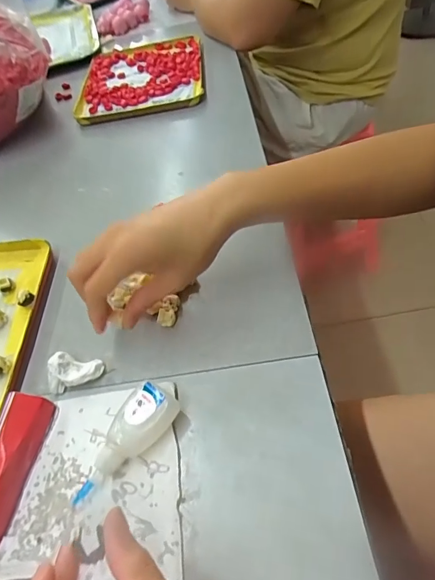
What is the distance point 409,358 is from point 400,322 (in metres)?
0.11

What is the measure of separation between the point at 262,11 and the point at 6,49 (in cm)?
42.2

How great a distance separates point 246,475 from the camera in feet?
0.90

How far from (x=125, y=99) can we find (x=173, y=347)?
0.45m

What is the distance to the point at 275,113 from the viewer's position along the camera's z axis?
87.8 cm

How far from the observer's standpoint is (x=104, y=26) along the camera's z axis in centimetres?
81.0

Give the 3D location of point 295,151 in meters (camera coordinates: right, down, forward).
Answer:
(0.172, -0.306, 0.909)

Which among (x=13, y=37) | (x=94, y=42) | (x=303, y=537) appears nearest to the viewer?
(x=303, y=537)

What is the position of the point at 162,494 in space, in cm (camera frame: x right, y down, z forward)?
(-3.7, 13.6, 27.4)

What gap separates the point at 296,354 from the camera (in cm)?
32.5

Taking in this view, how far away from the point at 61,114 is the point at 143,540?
25.34 inches

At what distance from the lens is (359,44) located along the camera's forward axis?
804 mm

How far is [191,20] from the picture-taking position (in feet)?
2.67

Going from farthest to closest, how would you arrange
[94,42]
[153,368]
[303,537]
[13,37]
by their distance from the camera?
[94,42]
[13,37]
[153,368]
[303,537]

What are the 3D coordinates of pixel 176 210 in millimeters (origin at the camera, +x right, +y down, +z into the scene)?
(-29, -56, 288)

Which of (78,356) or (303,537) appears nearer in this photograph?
(303,537)

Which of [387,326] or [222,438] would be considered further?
[387,326]

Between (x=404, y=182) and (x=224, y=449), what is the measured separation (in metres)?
0.25

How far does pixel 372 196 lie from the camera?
32.6 centimetres

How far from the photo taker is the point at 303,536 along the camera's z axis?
0.25 meters

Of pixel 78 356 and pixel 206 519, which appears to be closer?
pixel 206 519

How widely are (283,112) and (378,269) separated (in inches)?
21.23

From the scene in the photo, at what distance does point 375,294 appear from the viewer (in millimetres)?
1193
